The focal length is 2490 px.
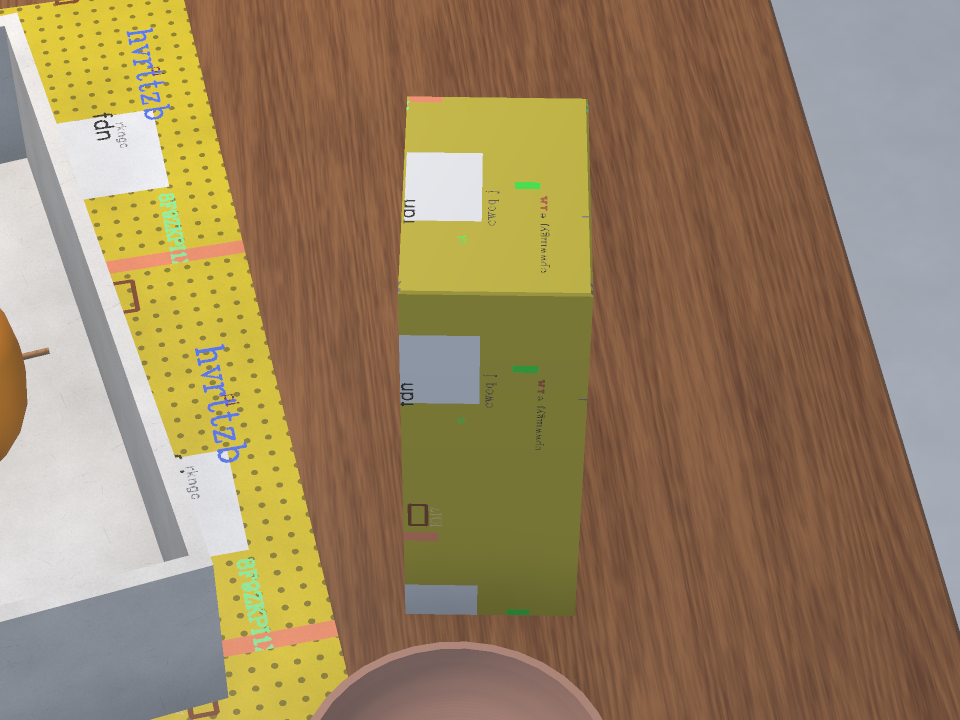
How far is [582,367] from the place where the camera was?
801mm

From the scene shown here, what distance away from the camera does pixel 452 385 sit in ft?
2.652

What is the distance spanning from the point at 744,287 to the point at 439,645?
234mm

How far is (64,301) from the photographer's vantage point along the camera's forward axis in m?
1.000

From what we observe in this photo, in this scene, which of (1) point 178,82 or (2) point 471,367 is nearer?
(2) point 471,367

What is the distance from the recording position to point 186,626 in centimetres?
83.6

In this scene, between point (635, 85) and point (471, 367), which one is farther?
point (635, 85)

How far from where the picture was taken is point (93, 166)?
105.8cm

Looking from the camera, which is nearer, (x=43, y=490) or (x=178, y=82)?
(x=43, y=490)

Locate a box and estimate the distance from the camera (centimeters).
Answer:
(494, 352), 79.6 centimeters

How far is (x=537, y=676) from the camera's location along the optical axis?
2.803 ft

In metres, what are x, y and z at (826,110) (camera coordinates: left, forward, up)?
(-0.295, 2.121, 0.212)

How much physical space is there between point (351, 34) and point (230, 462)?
0.256 m

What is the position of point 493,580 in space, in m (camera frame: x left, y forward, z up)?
(-0.005, 0.883, -0.078)

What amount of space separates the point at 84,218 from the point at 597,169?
239mm

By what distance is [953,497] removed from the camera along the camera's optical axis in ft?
6.007

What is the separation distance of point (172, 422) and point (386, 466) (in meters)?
0.086

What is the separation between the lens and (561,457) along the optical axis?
0.834 meters
